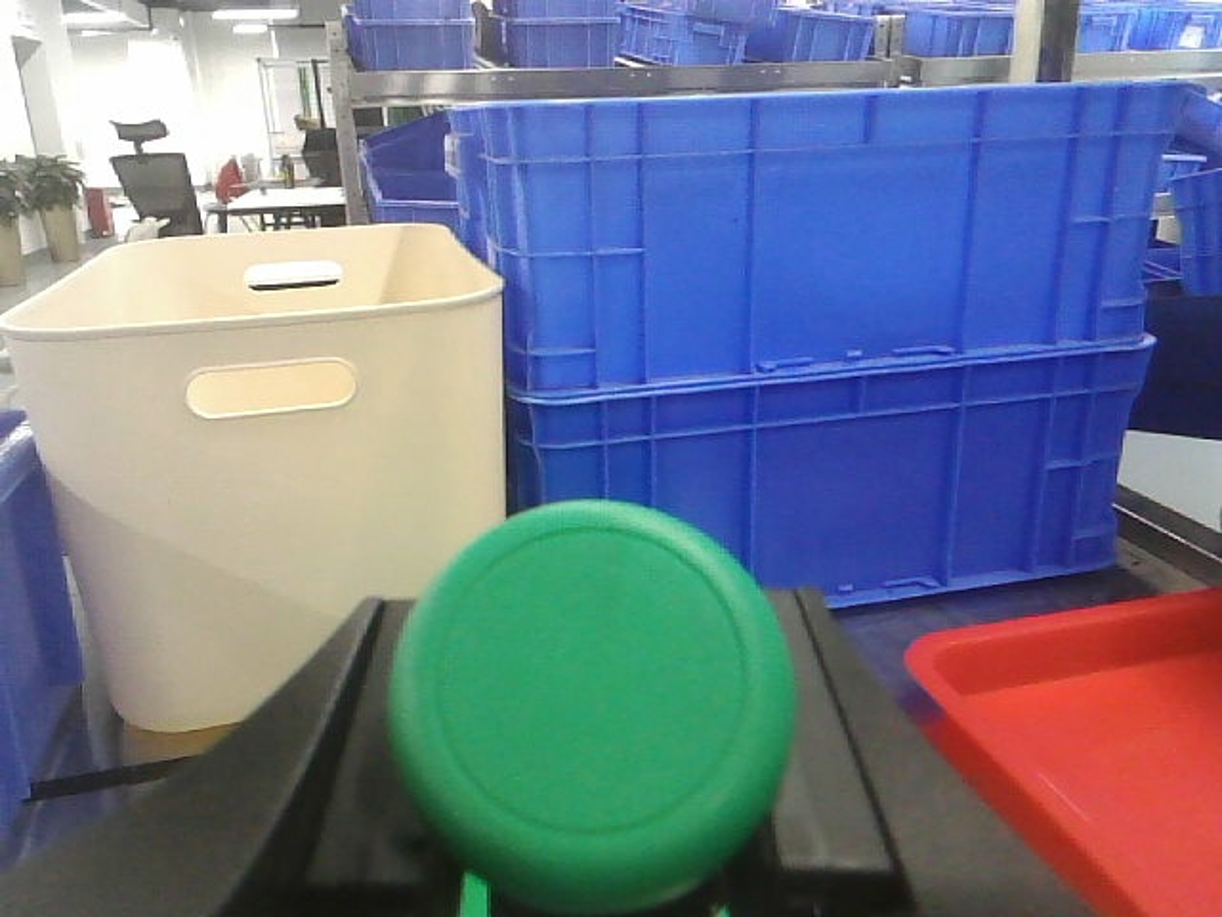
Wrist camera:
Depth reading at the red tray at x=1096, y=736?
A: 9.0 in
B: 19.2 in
B
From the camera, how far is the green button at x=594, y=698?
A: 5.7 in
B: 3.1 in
B
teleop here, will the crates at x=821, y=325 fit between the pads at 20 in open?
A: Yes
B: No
A
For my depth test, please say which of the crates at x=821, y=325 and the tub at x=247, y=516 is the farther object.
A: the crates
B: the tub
A
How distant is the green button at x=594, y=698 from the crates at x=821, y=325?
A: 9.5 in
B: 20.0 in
B
